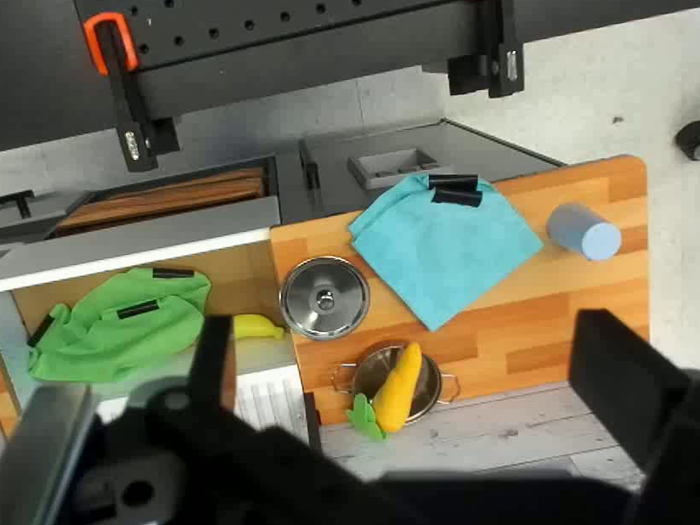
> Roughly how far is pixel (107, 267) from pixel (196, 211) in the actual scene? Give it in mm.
about 171 mm
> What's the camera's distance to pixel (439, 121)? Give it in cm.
about 121.4 cm
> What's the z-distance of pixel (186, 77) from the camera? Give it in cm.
about 47.6 cm
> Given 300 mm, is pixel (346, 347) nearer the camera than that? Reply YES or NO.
NO
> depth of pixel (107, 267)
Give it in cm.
about 71.6 cm
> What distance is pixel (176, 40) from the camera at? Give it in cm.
about 46.6 cm
